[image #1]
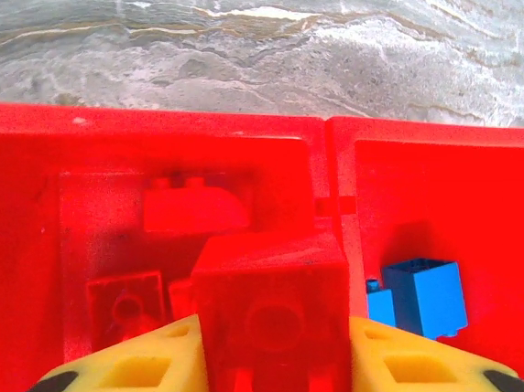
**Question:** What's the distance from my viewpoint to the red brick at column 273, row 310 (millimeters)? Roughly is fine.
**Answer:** Approximately 75 mm.

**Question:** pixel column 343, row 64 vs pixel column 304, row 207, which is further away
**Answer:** Pixel column 343, row 64 is the farther one.

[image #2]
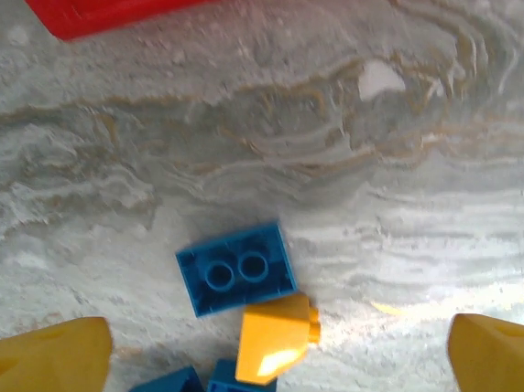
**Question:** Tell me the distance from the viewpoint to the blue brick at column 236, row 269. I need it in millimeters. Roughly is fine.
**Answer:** Close to 169 mm.

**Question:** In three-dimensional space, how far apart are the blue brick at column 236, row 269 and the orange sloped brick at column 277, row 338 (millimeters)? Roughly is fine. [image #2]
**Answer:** I'd say 36 mm.

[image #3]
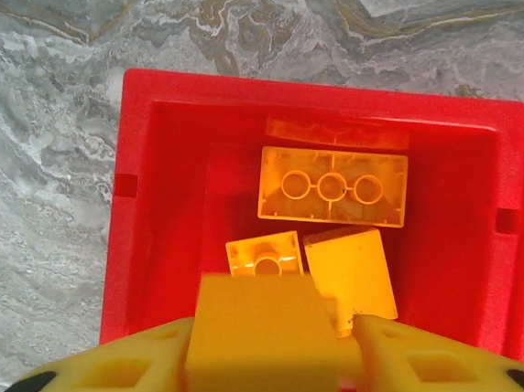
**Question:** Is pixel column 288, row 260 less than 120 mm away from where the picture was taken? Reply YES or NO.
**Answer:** NO

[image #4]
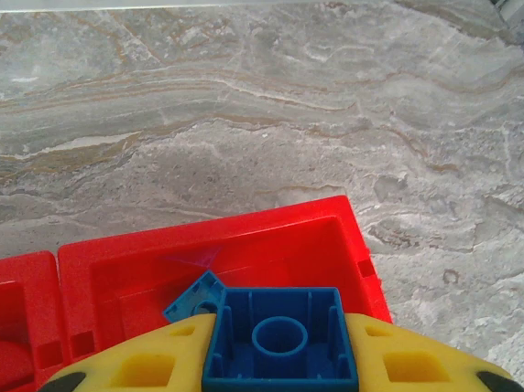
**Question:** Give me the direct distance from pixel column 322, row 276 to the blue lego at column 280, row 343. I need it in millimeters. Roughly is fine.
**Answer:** Straight line: 91 mm.

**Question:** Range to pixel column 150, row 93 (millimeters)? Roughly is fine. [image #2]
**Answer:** It's roughly 180 mm from the lens.

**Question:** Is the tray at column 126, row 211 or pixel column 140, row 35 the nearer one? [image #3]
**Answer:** I'd say the tray at column 126, row 211.

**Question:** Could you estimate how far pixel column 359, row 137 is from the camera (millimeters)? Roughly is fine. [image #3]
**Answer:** Its depth is about 128 mm.

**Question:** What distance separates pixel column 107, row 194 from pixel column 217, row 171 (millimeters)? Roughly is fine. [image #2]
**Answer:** Around 59 mm, point to point.

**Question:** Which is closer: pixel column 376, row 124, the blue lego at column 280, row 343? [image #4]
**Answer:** The blue lego at column 280, row 343, I think.

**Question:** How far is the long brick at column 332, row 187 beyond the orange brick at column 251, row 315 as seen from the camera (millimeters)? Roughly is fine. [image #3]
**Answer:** It's 74 mm deeper.

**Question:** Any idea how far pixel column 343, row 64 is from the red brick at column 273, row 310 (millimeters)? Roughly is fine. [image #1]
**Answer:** Around 197 mm.

